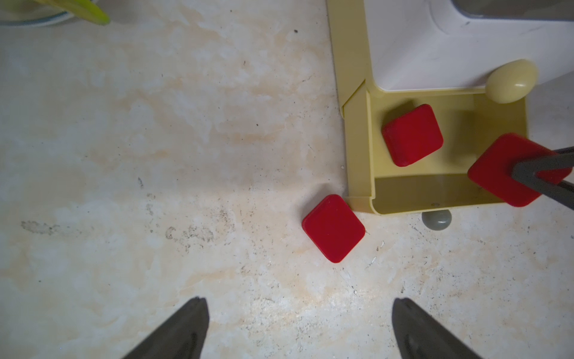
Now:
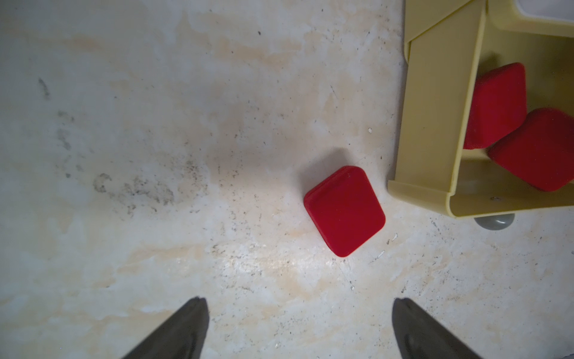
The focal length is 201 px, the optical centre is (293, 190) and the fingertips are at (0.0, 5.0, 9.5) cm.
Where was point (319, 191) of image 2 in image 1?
[309, 216]
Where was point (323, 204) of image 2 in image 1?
[313, 225]
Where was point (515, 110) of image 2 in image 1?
[431, 136]
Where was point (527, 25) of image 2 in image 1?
[393, 94]
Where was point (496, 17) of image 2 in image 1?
[373, 93]
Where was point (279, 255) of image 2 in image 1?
[290, 269]
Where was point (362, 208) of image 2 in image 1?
[344, 223]
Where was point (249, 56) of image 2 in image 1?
[253, 139]
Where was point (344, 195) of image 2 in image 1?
[328, 216]
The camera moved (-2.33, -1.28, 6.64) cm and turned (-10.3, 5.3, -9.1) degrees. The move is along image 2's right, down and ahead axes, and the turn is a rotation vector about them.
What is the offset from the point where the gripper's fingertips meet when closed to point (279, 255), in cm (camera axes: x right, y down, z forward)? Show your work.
In image 1: (290, 269)
Lens distortion: small, but non-square pixels can throw off triangulation
Estimated depth ≈ 17.5 cm
Right of the camera ≈ -1.3 cm
Down from the camera ≈ 5.3 cm
Offset = (right, down, depth) - fingertips = (-1.3, 5.3, 17.5) - (0.0, 5.0, 9.5) = (-1.3, 0.3, 8.0) cm
Between the fingers? no
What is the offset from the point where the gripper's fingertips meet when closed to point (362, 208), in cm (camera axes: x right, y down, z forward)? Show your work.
In image 1: (344, 223)
Lens distortion: small
With the camera's turn undone = (344, 223) rotated by (10.3, -5.3, 9.1) degrees = (321, 192)
Disparity in x = 321 - 362 = -41 px
Pixels from centre = 321 - 293 = 28 px
Depth = (focal length × move right - pixels from centre × move ahead) / disparity = (201 × (-2.33) - 28 × 6.64) / (-41) = (-468.33 - 185.92) / (-41) = -654.25 / (-41) = 16.0 cm
Right of the camera = (x - centre x) × depth / focal length = (362 - 293) × 16.0 / 201 = 5.5 cm
Down from the camera = (y - centre y) × depth / focal length = (208 - 190) × 16.0 / 201 = 1.4 cm
Offset = (right, down, depth) - fingertips = (5.5, 1.4, 16.0) - (0.0, 5.0, 9.5) = (5.5, -3.6, 6.5) cm
Between the fingers? no
